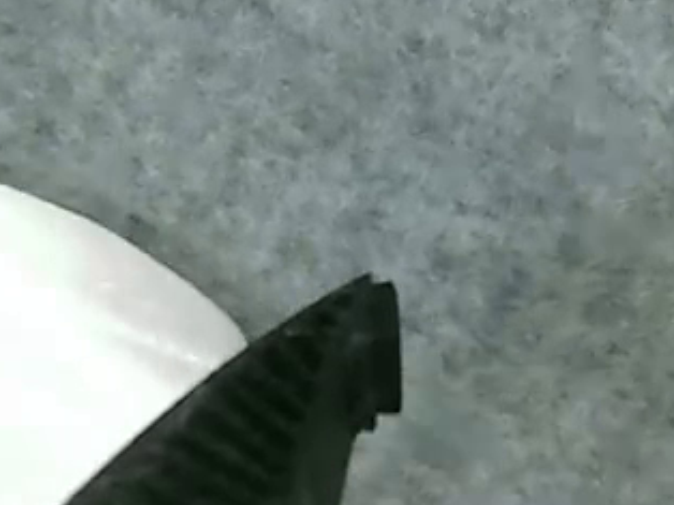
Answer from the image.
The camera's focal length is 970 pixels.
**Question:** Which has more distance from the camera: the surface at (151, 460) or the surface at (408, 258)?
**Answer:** surface at (408, 258)

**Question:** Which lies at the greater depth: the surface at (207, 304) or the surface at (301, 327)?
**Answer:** surface at (207, 304)

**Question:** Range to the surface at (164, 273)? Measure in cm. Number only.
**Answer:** 16.0

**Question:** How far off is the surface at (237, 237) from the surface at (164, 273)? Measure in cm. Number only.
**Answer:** 1.3

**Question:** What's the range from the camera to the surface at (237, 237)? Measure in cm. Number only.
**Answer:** 16.1

